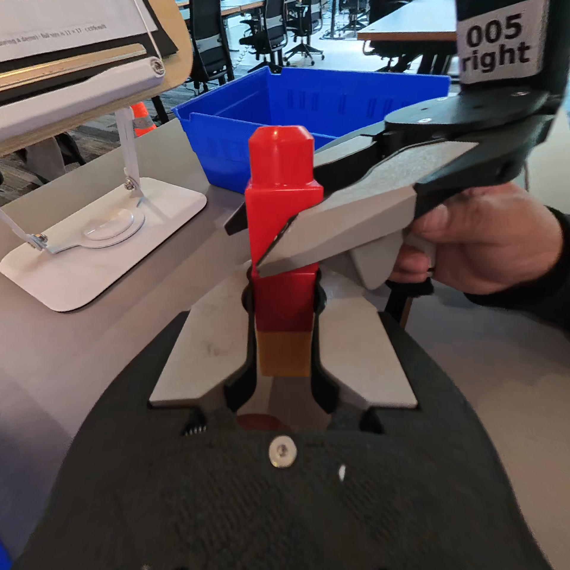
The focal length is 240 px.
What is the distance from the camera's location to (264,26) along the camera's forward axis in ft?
9.087

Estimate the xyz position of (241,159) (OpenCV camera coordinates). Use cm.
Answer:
(-5.5, -15.7, 30.0)

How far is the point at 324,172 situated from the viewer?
134 mm

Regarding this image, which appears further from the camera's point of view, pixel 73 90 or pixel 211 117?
pixel 211 117

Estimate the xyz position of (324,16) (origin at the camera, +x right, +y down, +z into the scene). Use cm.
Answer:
(75.3, -510.7, 454.3)

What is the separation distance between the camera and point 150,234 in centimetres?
30.6

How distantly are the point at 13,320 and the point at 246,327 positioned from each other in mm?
305

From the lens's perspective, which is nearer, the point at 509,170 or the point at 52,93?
the point at 509,170

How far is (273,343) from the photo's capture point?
131mm

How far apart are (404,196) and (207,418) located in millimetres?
97

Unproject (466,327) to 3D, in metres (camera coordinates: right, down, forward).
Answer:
(0.157, 0.037, 0.206)

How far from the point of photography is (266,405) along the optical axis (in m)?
0.180

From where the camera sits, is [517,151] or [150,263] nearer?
[517,151]

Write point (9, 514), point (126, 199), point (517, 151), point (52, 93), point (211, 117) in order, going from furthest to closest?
1. point (126, 199)
2. point (211, 117)
3. point (52, 93)
4. point (9, 514)
5. point (517, 151)

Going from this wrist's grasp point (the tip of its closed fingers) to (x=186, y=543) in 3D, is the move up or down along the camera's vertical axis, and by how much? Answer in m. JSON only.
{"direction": "down", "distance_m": 0.057}

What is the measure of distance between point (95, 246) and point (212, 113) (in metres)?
0.241

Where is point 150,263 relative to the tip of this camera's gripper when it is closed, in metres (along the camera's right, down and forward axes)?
(-0.156, -0.010, 0.127)

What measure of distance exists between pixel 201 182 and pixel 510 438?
0.449 meters

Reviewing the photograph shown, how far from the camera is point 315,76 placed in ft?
1.195

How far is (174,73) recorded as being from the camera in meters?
0.251

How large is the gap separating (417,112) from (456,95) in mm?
29

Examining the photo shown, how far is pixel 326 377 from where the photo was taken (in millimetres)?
70

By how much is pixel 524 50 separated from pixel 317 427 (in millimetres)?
234

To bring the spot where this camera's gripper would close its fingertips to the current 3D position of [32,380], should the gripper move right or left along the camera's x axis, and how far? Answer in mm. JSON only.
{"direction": "left", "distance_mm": 214}

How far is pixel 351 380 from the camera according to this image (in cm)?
6.8

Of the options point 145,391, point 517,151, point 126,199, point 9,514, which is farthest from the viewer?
point 126,199

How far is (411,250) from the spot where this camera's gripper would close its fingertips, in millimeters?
83
